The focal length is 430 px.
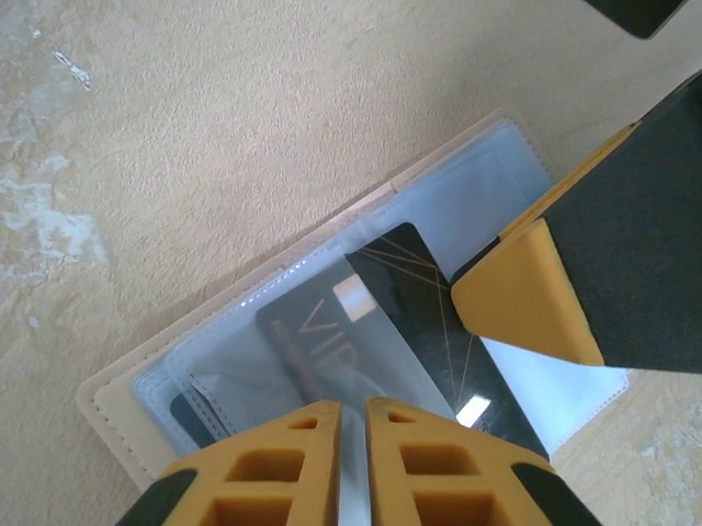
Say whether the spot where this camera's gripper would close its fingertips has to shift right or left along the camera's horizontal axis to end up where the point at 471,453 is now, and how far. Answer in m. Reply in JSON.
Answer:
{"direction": "right", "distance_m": 0.019}

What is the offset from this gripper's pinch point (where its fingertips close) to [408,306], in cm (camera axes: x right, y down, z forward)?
(1.8, -2.1, 3.4)

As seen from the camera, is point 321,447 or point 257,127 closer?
point 321,447

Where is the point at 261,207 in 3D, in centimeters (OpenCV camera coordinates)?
(-2.4, -1.5, 12.3)

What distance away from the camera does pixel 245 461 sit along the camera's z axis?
70 mm

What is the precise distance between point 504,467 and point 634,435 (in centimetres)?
13.1

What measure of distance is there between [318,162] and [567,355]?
8.5cm

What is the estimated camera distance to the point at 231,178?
12.1 centimetres

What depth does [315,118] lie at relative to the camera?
0.13 m

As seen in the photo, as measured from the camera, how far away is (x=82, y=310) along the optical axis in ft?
0.34

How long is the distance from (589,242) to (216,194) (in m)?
0.09

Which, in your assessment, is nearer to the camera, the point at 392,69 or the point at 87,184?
the point at 87,184

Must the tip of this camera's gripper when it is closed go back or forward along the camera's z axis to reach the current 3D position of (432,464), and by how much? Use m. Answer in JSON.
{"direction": "back", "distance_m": 0.022}

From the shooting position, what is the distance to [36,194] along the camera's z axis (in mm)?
105

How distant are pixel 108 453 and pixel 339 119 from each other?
0.11 m

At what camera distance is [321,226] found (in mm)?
128

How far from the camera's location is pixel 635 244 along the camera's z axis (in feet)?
0.28

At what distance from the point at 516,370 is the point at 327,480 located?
9.7 cm

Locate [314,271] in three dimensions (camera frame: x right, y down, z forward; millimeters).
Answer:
(-9, 3, 124)

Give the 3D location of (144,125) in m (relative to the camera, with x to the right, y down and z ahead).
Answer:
(-0.055, -0.037, 0.115)

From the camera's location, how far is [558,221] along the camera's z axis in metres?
0.09

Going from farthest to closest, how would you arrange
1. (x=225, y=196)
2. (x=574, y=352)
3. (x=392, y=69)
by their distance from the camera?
(x=392, y=69) → (x=225, y=196) → (x=574, y=352)

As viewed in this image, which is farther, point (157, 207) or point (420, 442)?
point (157, 207)

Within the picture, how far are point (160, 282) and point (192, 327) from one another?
0.01 metres

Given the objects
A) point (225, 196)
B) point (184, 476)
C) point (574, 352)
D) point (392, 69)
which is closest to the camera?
point (184, 476)

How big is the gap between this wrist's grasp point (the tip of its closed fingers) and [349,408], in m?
0.03

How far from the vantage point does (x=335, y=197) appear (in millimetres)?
130
